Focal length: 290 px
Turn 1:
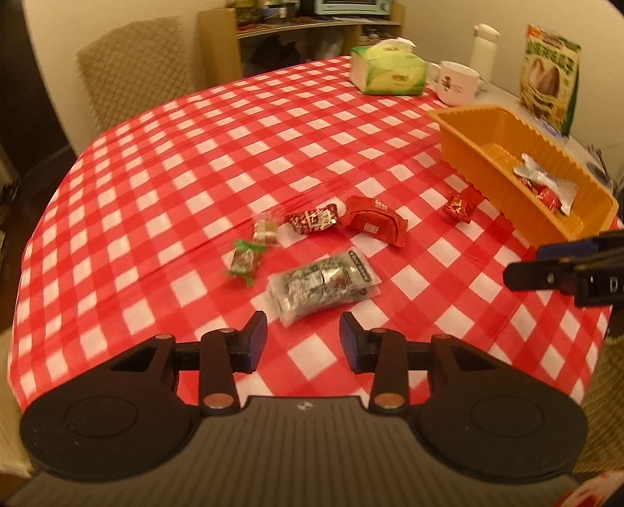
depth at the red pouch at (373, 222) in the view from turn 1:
27.0 cm.
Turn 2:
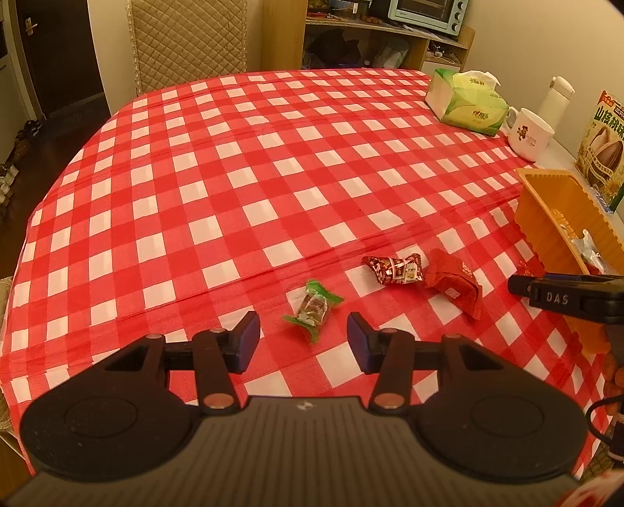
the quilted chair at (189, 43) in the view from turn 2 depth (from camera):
78.8 cm.
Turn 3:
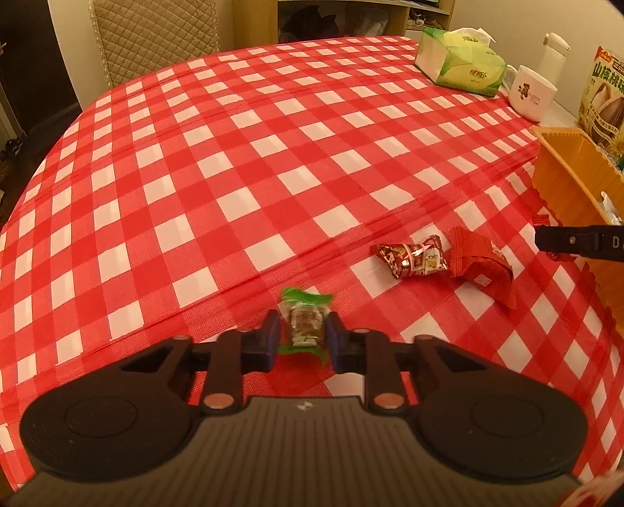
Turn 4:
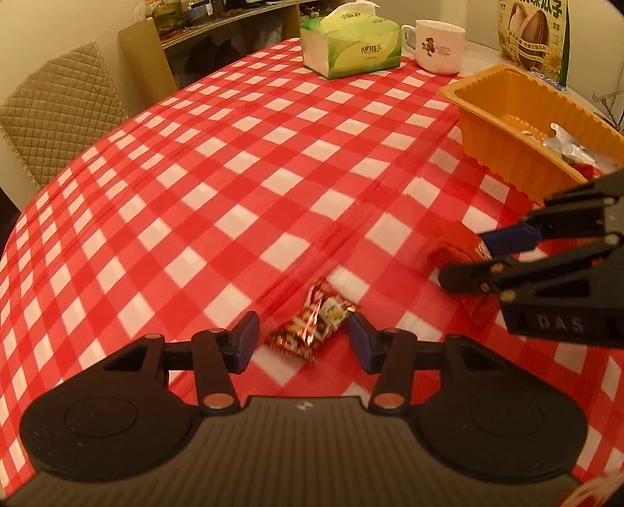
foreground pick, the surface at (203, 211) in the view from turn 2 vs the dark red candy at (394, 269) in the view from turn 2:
The dark red candy at (394, 269) in the view from turn 2.
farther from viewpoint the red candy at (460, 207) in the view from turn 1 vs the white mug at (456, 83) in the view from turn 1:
The white mug.
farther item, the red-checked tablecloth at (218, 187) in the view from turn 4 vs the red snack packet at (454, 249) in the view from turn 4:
The red-checked tablecloth.
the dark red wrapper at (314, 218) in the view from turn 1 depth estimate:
27.9 cm.
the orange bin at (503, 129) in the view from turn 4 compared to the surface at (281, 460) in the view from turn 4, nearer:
The surface at (281, 460) in the view from turn 4.
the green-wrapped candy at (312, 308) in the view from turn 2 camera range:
21.2 cm.
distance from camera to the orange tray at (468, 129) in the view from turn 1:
36.3 cm.
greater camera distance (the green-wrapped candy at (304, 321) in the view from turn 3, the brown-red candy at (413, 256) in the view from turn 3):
The brown-red candy.
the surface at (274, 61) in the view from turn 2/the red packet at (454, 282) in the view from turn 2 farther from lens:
The surface at (274, 61) in the view from turn 2.
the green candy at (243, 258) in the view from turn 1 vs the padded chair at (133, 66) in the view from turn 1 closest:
The green candy.
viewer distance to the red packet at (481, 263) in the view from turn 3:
17.1 cm.
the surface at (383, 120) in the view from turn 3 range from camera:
30.4 cm.
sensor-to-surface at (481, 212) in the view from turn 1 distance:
30.4 cm.
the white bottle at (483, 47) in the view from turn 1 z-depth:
50.6 cm.
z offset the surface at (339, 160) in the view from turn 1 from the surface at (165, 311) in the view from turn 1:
12.6 cm.
